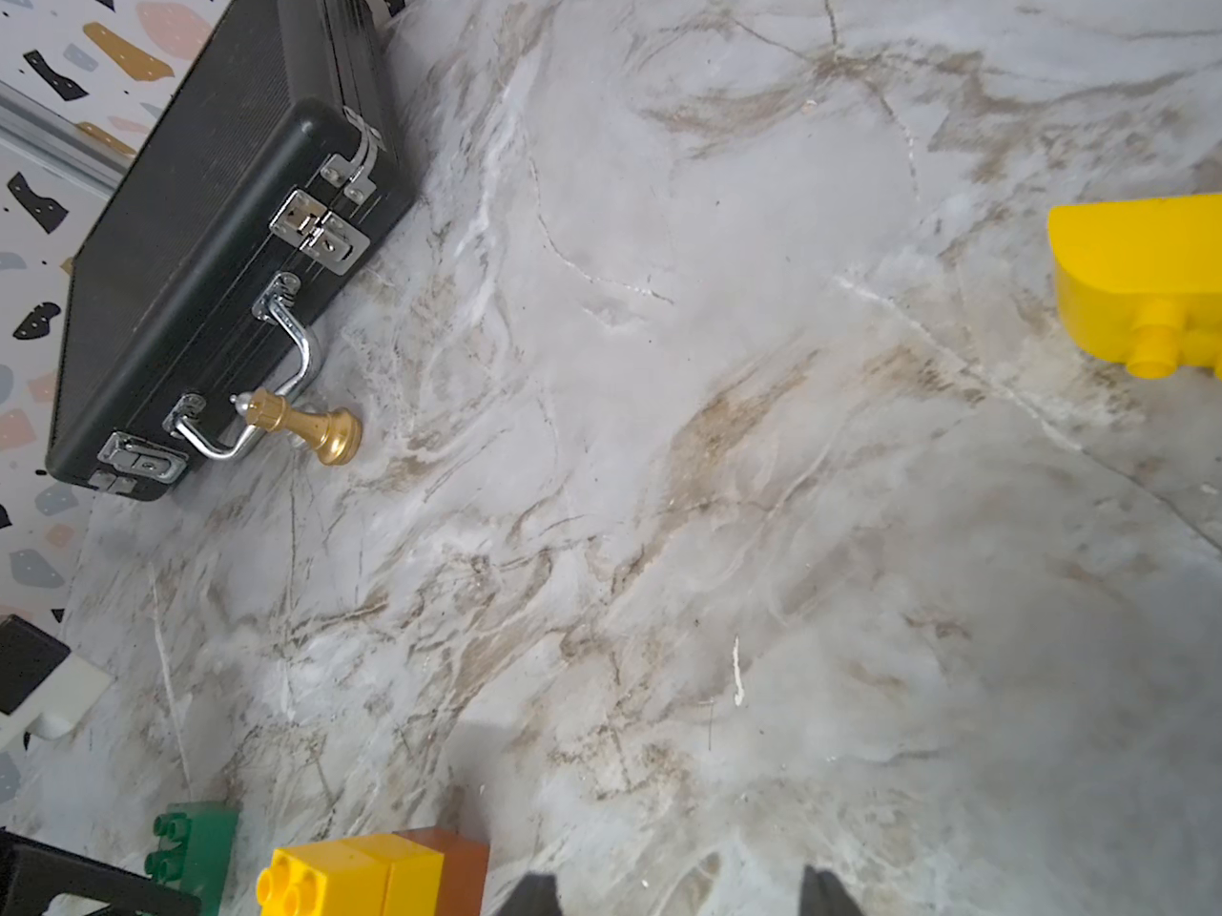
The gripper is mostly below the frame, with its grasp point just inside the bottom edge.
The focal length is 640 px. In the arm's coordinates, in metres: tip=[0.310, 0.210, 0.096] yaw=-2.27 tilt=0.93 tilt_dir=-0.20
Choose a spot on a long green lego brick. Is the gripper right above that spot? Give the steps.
Long green lego brick: at (195, 832)
Where the gripper would land: (864, 850)
Offset right in the image ≈ -0.312 m
Offset up in the image ≈ -0.009 m (measured in the arm's xy plane; from this camera angle, the point appears above the landing spot)
Image right, in the arm's axes = (cos(yaw), sin(yaw)) = (cos(-2.27), sin(-2.27)) = (-0.644, -0.765)
Image up, in the arm's axes = (-sin(yaw), cos(yaw)) = (0.765, -0.644)
Move = offset right × image right + offset up × image up = -0.312 × (-0.644, -0.765) + (-0.009) × (0.765, -0.644) = (0.194, 0.244) m
Target = tip + move = (0.310, 0.210) + (0.194, 0.244) = (0.504, 0.454) m
Distance to move = √(0.194² + 0.244²) = 0.312 m
Lined up (within 0.02 m)? 0.312 ≥ 0.02, so no
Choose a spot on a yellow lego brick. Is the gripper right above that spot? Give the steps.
Yellow lego brick: at (322, 884)
Where the gripper would land: (864, 850)
Offset right in the image ≈ -0.137 m
Offset up in the image ≈ -0.011 m
Image right, in the arm's axes = (cos(yaw), sin(yaw)) = (cos(-2.27), sin(-2.27)) = (-0.644, -0.765)
Image up, in the arm's axes = (-sin(yaw), cos(yaw)) = (0.765, -0.644)
Move = offset right × image right + offset up × image up = -0.137 × (-0.644, -0.765) + (-0.011) × (0.765, -0.644) = (0.080, 0.112) m
Target = tip + move = (0.310, 0.210) + (0.080, 0.112) = (0.390, 0.322) m
Distance to move = √(0.080² + 0.112²) = 0.138 m
Lined up (within 0.02 m)? 0.138 ≥ 0.02, so no
